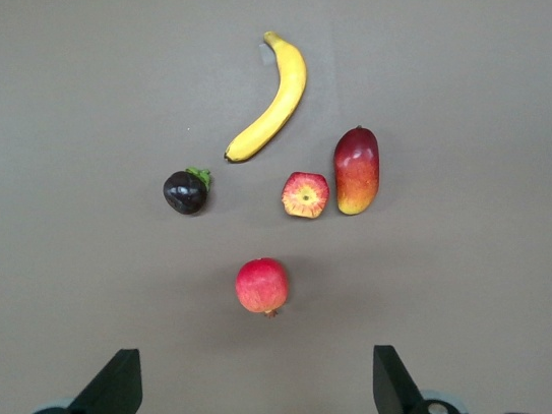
**Please report the distance between the lens and the spot at pixel [172, 358]. Answer in centimeters.**
I'd estimate 63.2cm.

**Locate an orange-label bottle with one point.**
I can't see the orange-label bottle here.

**Measure how far the apple seen at [305, 195] and the spot at pixel [269, 35] are from each other. Answer in centimeters.**
I'd say 23.3cm.

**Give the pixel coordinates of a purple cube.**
I can't answer that: there isn't a purple cube in the photo.

**Give the pixel coordinates of a banana.**
[277, 103]

**In this picture, how far from the camera is the spot at pixel [417, 312] (centimeters)?**
61.1cm from the camera.

